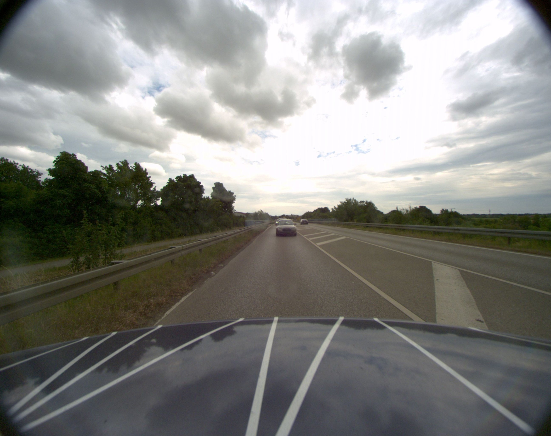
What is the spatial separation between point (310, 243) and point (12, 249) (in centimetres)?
1702

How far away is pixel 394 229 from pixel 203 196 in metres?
23.7

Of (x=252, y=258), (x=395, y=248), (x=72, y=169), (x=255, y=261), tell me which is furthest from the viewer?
(x=72, y=169)

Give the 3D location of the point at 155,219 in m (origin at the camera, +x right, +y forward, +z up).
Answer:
(-12.24, 19.61, 0.04)

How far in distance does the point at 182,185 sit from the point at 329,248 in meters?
18.7

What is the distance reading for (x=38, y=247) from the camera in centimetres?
1187

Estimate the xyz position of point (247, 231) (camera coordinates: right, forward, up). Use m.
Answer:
(-2.47, 16.26, -0.99)

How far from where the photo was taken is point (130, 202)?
60.8ft

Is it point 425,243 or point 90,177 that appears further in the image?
point 90,177

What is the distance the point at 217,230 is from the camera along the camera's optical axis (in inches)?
1045

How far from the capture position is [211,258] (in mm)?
7152

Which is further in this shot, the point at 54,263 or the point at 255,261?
the point at 54,263

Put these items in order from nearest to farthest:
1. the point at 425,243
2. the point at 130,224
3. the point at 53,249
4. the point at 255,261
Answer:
1. the point at 255,261
2. the point at 425,243
3. the point at 53,249
4. the point at 130,224

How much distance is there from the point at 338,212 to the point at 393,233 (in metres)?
22.1

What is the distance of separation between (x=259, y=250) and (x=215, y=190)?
73.0ft

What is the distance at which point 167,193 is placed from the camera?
2184cm

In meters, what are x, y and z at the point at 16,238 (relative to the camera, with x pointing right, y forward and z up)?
(-15.53, 11.56, -1.09)

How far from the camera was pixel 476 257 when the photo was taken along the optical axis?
7.00 metres

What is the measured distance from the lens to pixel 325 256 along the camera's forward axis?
811 cm

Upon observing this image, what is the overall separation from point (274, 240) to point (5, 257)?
15101mm

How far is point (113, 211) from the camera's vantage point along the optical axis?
15869mm

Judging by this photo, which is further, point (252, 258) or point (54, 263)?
point (54, 263)

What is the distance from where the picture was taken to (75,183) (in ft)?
44.5
